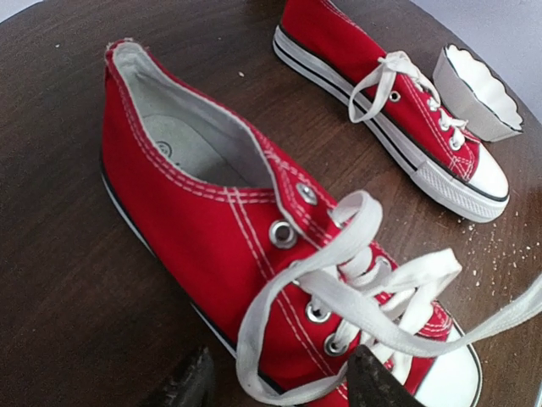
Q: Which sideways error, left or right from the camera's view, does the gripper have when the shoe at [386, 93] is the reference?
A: left
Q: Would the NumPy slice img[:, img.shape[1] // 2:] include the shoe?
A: yes
